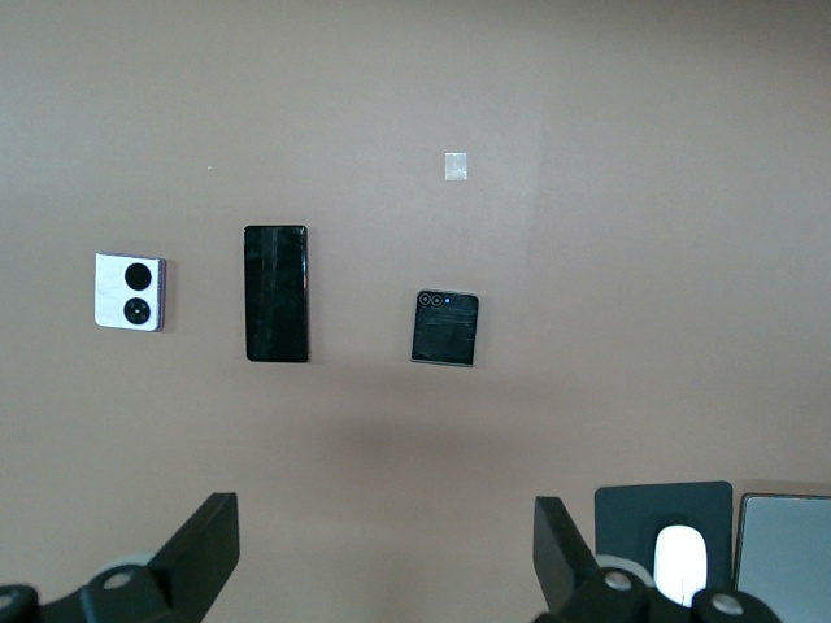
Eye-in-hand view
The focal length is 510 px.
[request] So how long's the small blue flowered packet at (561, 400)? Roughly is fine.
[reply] not visible
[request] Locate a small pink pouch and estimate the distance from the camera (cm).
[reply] no small pink pouch in view
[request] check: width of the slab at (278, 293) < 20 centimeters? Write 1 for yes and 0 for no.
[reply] 1
